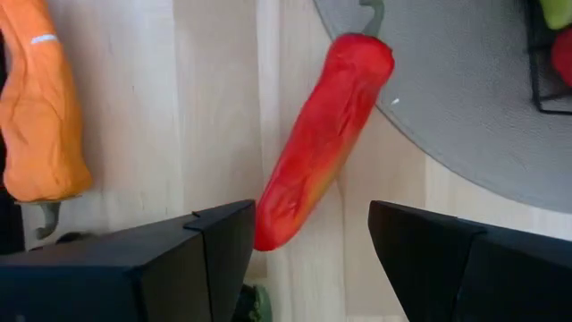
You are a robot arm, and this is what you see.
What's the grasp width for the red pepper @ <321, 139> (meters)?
~0.030 meters

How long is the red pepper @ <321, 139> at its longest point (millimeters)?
~113 millimeters

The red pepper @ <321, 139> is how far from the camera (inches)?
~5.4 inches

